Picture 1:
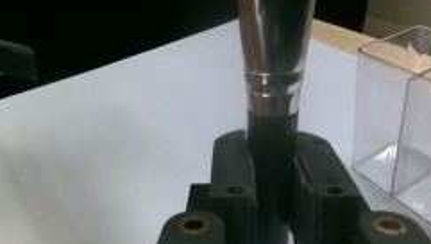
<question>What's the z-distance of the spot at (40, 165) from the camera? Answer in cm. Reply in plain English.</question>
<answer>The spot at (40, 165) appears at a camera distance of 37 centimetres.</answer>
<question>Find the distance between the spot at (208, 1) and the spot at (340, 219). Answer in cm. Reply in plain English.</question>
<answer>A straight line from the spot at (208, 1) to the spot at (340, 219) would be 93 centimetres long.</answer>
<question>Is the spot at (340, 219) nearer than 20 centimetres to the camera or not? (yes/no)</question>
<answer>yes</answer>
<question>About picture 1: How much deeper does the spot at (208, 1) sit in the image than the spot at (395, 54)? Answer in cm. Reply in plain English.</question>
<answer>The spot at (208, 1) sits deeper in the scene than the spot at (395, 54), by 68 centimetres.</answer>
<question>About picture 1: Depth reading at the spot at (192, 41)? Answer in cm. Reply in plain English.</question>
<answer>Seen from the camera, the spot at (192, 41) lies at a depth of 57 centimetres.</answer>
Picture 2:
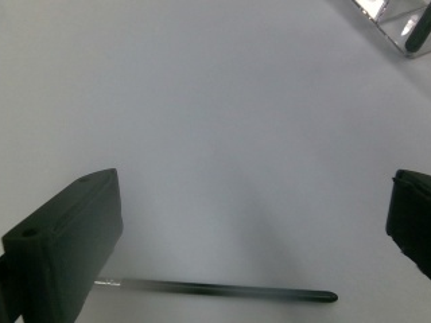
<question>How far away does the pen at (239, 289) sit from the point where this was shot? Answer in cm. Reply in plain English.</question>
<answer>The camera is separated from the pen at (239, 289) by 16 centimetres.</answer>
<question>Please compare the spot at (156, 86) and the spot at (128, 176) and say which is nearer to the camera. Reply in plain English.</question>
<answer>Looking at the spot at (156, 86) and the spot at (128, 176), the camera sits closer to the spot at (128, 176).</answer>
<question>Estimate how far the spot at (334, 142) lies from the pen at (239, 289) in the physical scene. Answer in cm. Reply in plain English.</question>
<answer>The real-world distance between the pen at (239, 289) and the spot at (334, 142) is approximately 11 centimetres.</answer>
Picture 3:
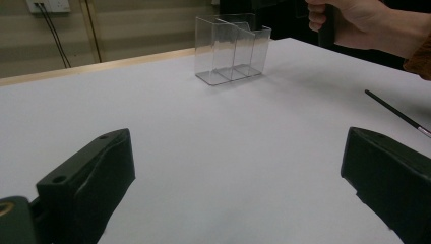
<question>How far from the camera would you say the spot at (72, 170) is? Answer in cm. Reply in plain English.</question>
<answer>The photo places the spot at (72, 170) at a depth of 6 centimetres.</answer>
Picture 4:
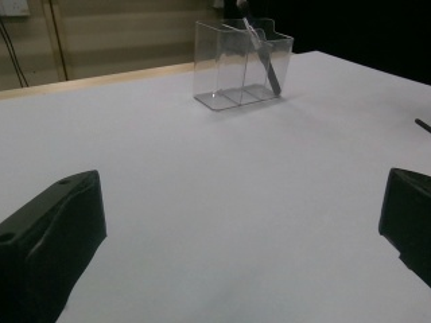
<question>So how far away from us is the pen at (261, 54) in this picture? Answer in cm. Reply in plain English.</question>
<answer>The estimated depth of the pen at (261, 54) from the camera is 38 centimetres.</answer>
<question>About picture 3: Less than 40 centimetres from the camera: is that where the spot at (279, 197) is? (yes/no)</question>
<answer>yes</answer>
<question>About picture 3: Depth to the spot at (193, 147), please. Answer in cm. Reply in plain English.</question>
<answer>The camera's distance to the spot at (193, 147) comes out to 25 centimetres.</answer>
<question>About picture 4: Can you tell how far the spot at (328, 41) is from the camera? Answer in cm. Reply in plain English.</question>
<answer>As far as I can tell, the spot at (328, 41) is 115 centimetres from the camera.</answer>
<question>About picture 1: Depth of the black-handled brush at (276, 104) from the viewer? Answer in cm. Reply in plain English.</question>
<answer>Looking through the camera, the black-handled brush at (276, 104) is about 8 centimetres away.</answer>
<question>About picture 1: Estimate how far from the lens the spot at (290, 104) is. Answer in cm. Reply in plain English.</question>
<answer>The spot at (290, 104) sits 8 centimetres from the camera.</answer>
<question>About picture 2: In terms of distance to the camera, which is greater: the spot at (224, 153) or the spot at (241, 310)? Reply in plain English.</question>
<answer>Of the spot at (224, 153) and the spot at (241, 310), the more remote from the camera is the spot at (224, 153).</answer>
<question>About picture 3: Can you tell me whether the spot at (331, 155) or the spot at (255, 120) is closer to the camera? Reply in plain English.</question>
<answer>Of the spot at (331, 155) and the spot at (255, 120), the one in front from the camera's view is the spot at (331, 155).</answer>
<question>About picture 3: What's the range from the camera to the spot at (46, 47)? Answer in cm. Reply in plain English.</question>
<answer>Measured from the camera, the spot at (46, 47) is 117 centimetres away.</answer>
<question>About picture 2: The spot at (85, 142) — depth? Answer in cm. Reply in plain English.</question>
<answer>From where the picture was taken, the spot at (85, 142) is about 20 centimetres away.</answer>
